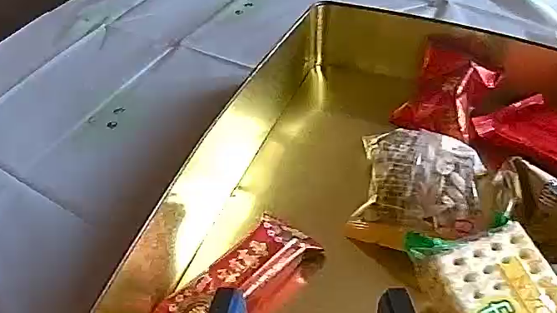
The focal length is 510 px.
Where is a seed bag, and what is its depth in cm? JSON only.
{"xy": [428, 172], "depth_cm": 24.4}
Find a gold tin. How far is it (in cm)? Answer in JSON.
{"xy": [238, 115], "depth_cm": 25.8}
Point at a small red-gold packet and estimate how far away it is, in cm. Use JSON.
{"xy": [238, 275], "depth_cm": 21.6}
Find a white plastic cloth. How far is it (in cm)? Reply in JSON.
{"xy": [57, 84], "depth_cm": 34.8}
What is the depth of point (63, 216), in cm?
26.0
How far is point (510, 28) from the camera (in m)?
0.405
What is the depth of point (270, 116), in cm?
30.3
